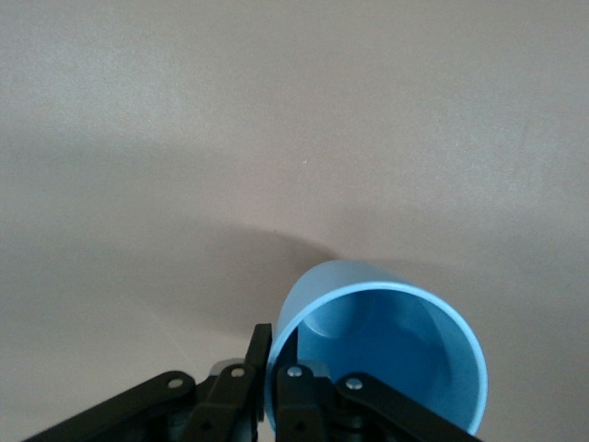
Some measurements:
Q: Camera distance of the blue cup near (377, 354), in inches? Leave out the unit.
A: 8.1
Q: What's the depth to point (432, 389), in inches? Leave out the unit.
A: 6.5
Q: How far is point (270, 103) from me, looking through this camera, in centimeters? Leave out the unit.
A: 22.0
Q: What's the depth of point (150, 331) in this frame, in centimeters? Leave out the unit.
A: 25.0
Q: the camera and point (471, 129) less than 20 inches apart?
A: Yep
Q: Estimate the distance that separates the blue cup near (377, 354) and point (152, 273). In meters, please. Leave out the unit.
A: 0.155
